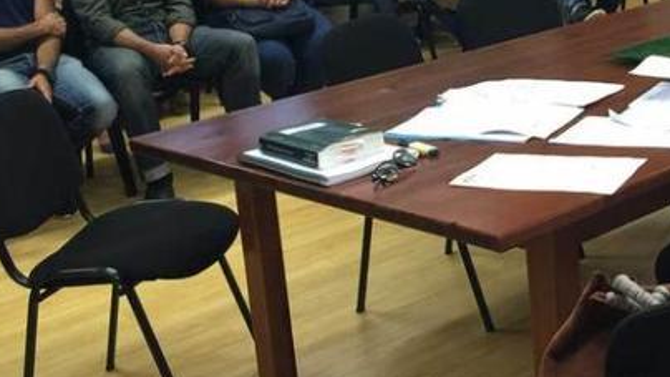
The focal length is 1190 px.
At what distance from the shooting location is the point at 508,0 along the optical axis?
12.1ft

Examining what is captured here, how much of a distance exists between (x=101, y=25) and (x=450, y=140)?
101 inches

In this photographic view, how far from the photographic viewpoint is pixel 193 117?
4.82 meters

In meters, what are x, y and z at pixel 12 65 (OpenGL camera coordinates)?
(-1.18, 0.46, -4.52)

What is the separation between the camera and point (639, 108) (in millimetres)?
2284

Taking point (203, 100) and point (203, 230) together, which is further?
point (203, 100)

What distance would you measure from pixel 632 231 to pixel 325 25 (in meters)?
1.99

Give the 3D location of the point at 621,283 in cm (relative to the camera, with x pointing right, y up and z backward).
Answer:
(36, -12, -148)

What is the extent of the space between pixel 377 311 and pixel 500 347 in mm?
437

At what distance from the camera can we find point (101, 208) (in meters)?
4.54

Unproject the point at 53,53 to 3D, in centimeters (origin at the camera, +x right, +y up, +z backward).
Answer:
(-104, 50, -454)

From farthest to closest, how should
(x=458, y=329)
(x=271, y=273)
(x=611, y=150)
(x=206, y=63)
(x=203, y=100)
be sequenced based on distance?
(x=203, y=100) → (x=206, y=63) → (x=458, y=329) → (x=271, y=273) → (x=611, y=150)

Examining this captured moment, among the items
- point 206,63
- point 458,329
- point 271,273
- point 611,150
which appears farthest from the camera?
point 206,63

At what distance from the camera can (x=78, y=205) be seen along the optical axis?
2.98 meters

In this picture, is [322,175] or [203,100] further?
[203,100]

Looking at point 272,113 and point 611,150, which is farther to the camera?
point 272,113

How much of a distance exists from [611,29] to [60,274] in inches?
61.8

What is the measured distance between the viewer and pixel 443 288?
3.39 m

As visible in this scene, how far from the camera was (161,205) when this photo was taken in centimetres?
297

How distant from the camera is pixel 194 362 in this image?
313 cm

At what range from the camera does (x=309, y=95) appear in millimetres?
2855

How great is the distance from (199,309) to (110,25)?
1506mm

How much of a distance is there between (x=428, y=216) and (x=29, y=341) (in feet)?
3.89
